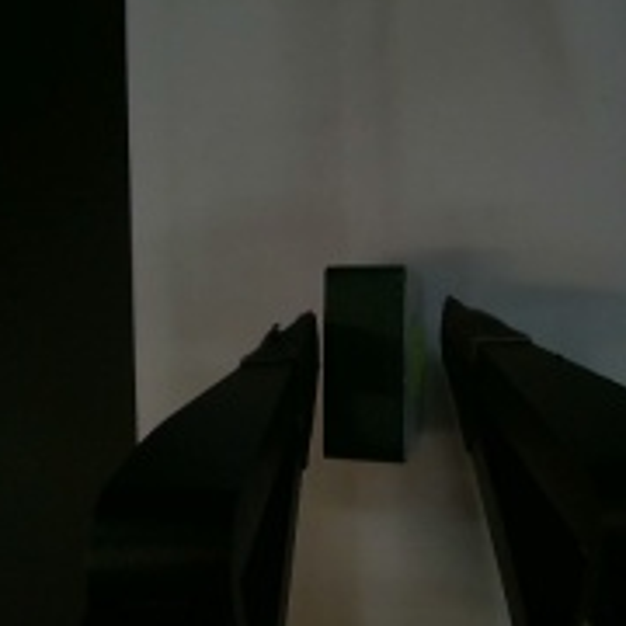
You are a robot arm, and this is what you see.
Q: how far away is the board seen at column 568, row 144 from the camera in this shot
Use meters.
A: 0.156 m.
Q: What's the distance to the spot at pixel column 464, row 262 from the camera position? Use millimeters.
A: 165 mm.
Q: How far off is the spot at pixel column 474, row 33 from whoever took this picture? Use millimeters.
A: 165 mm.
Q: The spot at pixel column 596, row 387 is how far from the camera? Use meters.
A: 0.091 m.
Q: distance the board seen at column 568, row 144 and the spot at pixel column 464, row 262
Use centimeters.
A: 4.1 cm.
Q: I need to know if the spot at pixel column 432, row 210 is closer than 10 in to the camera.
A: Yes.
